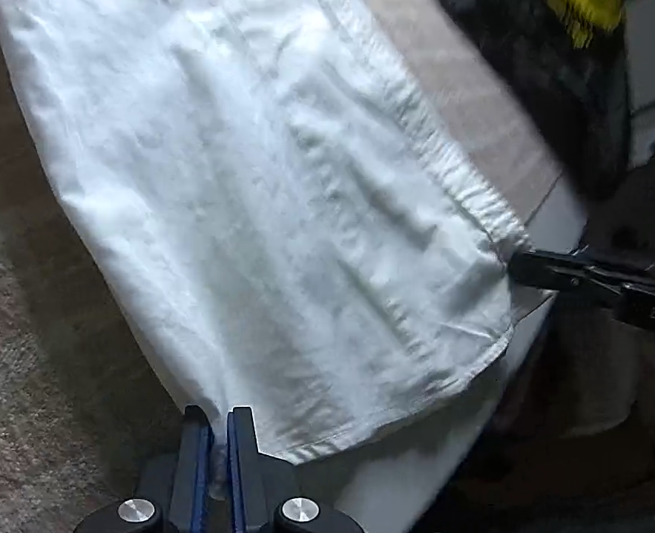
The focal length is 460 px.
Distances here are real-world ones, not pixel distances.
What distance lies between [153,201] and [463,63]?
1.061 ft

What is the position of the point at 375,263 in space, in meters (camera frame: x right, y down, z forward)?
(0.022, -0.002, 0.206)

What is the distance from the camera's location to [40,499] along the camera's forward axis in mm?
109

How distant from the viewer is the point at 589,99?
43.8 cm

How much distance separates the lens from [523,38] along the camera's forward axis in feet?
1.342

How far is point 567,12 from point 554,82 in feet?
0.365

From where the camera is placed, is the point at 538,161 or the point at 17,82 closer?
the point at 17,82

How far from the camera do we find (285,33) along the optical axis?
210mm

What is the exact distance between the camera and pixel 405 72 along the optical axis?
270 millimetres

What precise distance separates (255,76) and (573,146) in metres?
0.413

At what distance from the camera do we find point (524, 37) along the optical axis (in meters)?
0.409

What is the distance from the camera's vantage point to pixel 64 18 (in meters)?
0.135

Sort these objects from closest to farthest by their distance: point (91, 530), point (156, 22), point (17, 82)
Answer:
point (91, 530) < point (17, 82) < point (156, 22)

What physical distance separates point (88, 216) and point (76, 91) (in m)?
0.049

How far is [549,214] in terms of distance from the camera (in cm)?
39.0

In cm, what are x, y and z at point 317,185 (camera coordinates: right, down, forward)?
(-0.4, -3.5, 19.8)

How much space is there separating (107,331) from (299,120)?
0.123 metres

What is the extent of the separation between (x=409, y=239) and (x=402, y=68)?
0.398 feet

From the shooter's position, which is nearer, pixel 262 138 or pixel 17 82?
pixel 17 82

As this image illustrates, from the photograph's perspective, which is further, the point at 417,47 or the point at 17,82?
the point at 417,47

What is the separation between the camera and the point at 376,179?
0.215m

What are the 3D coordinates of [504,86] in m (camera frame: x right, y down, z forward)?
(0.185, -0.179, 0.413)

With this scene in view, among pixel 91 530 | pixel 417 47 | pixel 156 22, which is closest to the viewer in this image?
pixel 91 530
